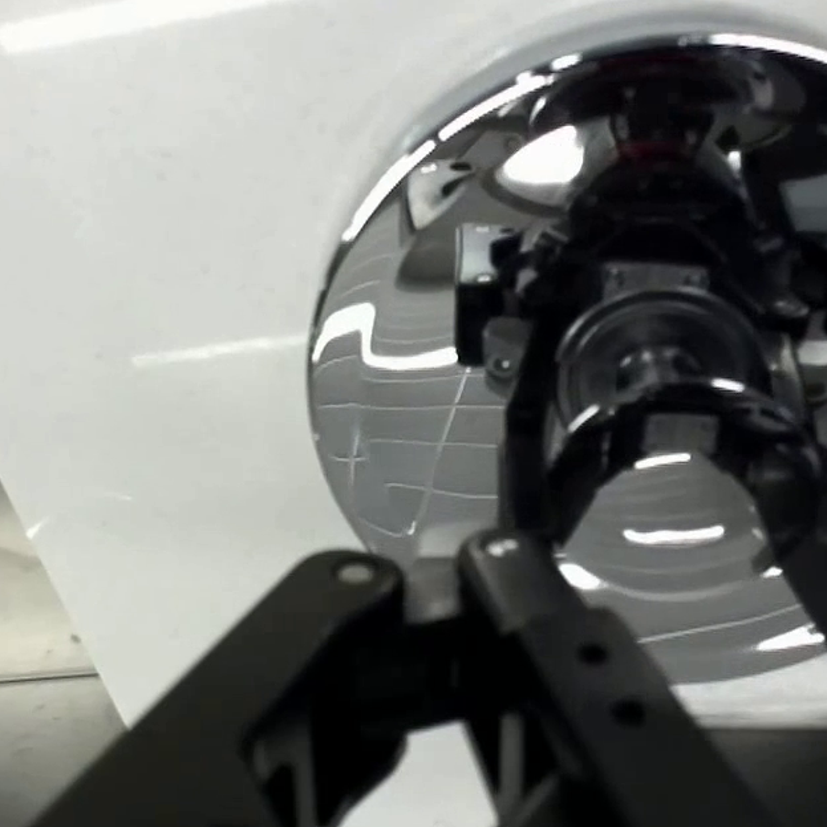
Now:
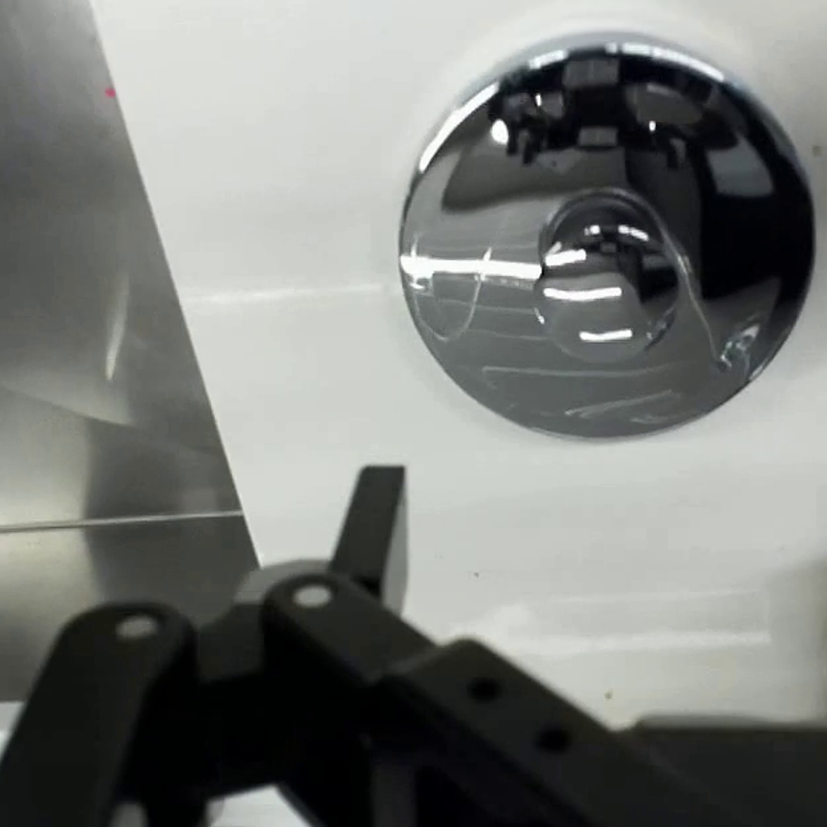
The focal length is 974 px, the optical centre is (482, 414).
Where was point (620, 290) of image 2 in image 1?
[693, 453]
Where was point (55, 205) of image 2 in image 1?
out of view
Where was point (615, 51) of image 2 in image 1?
[676, 46]
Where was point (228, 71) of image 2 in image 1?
[19, 118]
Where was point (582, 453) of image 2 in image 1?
hidden
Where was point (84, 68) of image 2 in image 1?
out of view
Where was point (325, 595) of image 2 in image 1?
on the gripper
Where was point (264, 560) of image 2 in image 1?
hidden
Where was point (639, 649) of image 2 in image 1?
out of view
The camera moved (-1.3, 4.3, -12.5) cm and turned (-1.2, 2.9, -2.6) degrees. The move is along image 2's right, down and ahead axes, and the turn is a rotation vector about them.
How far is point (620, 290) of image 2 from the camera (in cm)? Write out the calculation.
Same point in image 1: (693, 453)
Lens distortion: small
With the camera's turn undone = (693, 453) rotated by (1.2, -2.9, 2.6) degrees = (640, 441)
Shift in y = 441 − 290 = 151 px
Pixels from centre = 441 − 414 = 27 px
Depth = (focal length × move down − pixels from centre × move ahead) / shift = (974 × 4.3 − 27 × (-12.5)) / 151 = (4188.2 − (-337.5)) / 151 = 4525.7 / 151 = 30.0 cm
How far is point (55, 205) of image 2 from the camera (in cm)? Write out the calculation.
Same point in image 1: out of view, so can't triangulate
Estimated depth ≈ 50.3 cm
